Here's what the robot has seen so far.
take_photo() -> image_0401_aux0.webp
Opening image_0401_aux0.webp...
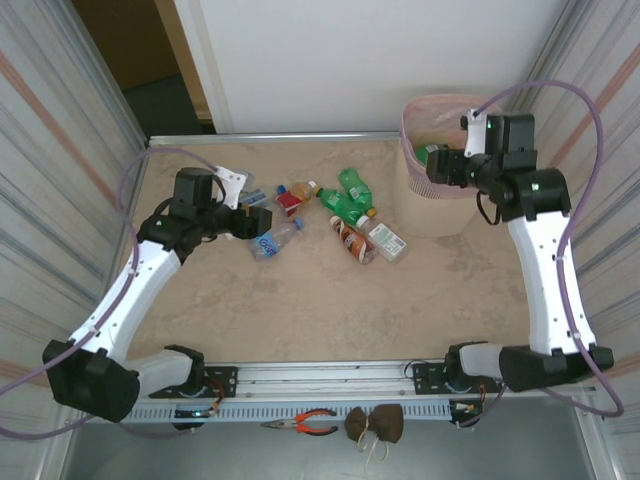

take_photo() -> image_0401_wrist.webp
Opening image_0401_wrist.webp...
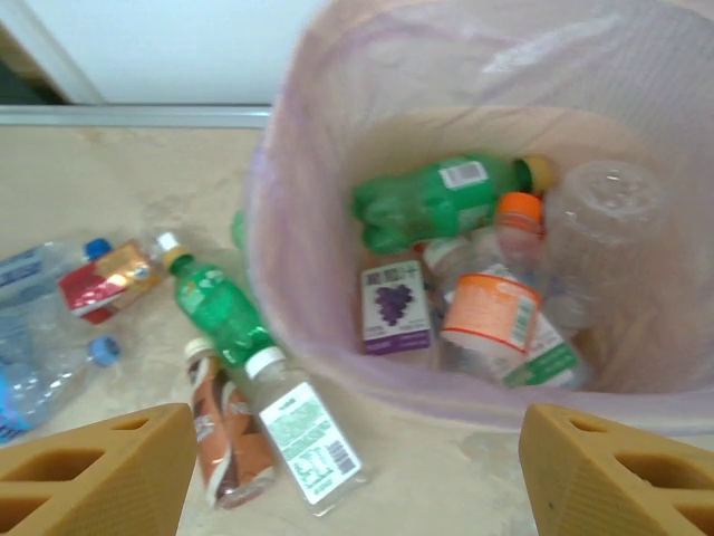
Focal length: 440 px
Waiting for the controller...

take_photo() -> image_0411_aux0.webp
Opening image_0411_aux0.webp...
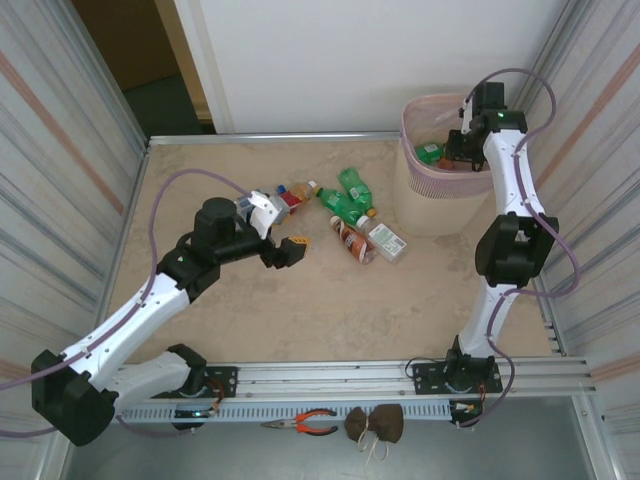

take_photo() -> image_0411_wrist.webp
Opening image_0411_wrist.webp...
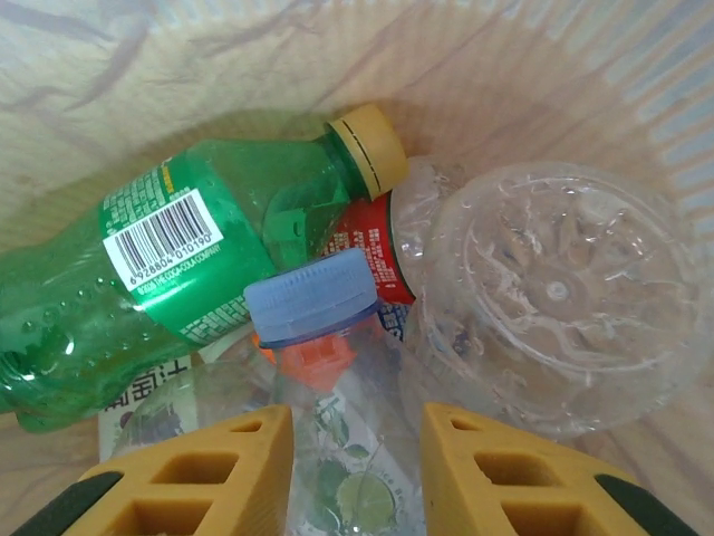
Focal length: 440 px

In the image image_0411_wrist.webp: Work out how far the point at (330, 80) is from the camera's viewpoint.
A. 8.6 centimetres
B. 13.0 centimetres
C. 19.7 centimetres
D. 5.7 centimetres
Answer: B.
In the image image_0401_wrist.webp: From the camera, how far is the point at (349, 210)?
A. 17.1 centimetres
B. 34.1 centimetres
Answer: B.
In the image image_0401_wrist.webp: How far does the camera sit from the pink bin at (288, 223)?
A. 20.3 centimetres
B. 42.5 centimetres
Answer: A.
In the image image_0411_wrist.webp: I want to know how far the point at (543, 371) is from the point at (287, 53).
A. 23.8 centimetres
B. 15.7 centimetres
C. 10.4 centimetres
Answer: C.
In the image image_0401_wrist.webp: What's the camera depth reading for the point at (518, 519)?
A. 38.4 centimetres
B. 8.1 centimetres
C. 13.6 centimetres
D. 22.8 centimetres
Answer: A.
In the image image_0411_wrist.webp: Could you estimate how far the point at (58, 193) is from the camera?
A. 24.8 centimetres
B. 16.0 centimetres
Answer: B.
